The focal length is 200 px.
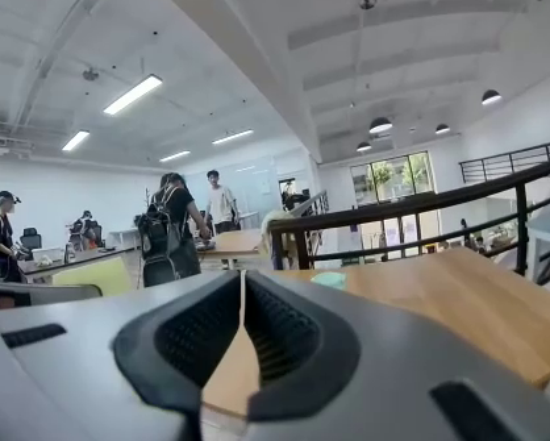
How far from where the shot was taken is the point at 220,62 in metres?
2.606

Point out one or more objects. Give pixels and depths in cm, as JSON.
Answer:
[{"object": "cup", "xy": [329, 278], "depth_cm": 51.5}]

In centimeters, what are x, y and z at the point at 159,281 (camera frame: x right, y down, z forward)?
(-77.8, 45.4, 125.8)

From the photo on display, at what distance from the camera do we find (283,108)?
213.5cm

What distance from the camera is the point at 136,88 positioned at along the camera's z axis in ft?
5.536

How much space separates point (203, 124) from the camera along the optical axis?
4779 millimetres

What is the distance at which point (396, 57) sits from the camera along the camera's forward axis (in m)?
2.957

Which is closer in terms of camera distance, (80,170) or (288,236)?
(288,236)

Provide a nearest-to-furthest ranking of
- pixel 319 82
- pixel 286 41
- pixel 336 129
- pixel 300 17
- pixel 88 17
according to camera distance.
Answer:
1. pixel 88 17
2. pixel 300 17
3. pixel 286 41
4. pixel 319 82
5. pixel 336 129

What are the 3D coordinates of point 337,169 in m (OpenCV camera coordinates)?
(1.928, -1.498, 5.868)

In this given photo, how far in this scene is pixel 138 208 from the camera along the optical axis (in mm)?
5068

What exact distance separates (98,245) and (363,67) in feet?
23.530

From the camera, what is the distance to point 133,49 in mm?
1704

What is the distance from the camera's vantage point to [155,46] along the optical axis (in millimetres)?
1824

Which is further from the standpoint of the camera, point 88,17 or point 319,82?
point 319,82

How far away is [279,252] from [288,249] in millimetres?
124

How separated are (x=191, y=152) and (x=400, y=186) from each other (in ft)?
21.712

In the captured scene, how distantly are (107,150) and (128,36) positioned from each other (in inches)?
151.94
